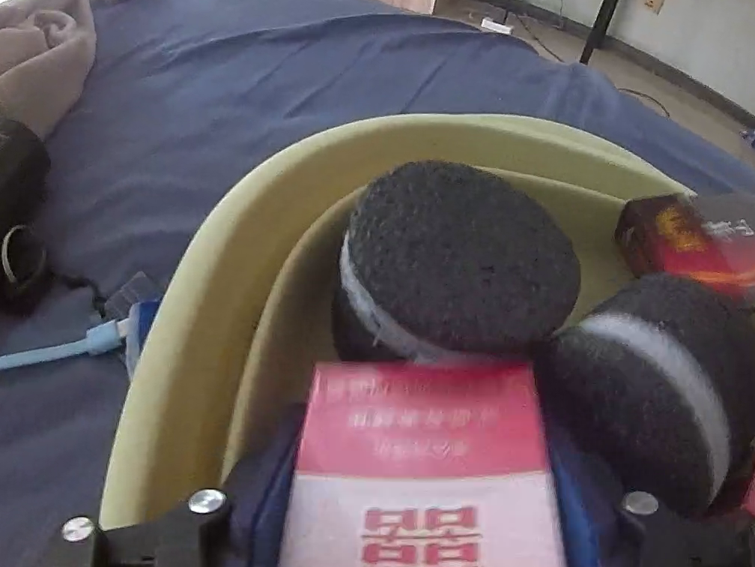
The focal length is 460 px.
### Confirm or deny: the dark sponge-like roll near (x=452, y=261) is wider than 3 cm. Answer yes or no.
yes

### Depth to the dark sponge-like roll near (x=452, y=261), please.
4.3 in

